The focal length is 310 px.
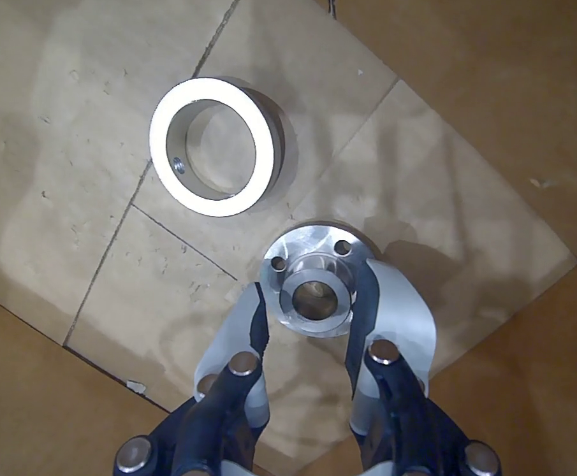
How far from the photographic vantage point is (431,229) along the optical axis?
136 mm

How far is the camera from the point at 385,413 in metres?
0.067

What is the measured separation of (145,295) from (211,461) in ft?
0.419

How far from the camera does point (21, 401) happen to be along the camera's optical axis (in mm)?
165

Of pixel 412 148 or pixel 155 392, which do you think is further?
pixel 155 392

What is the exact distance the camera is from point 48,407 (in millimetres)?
170

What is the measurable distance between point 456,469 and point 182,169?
13.9cm

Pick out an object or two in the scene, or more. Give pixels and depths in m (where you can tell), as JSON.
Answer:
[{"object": "metal ring", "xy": [214, 144]}, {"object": "flanged metal hub", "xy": [314, 266], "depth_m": 0.131}]

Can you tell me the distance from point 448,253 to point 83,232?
18.1cm

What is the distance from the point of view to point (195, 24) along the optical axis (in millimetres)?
127

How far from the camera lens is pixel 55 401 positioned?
0.570 feet

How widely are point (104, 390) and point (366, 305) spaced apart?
182 millimetres

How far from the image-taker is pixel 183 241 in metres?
0.160

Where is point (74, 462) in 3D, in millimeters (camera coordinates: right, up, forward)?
(-111, -116, 157)

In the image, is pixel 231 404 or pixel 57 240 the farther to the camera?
pixel 57 240

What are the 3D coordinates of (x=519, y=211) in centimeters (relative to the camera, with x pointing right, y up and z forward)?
(10.3, 1.2, 12.6)

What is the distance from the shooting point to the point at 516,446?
94mm

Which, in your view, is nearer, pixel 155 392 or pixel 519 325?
pixel 519 325
